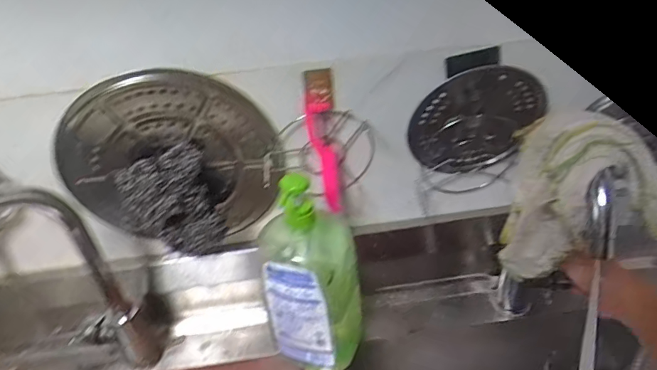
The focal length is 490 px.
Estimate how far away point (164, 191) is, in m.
0.582
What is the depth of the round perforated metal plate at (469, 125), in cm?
59.1
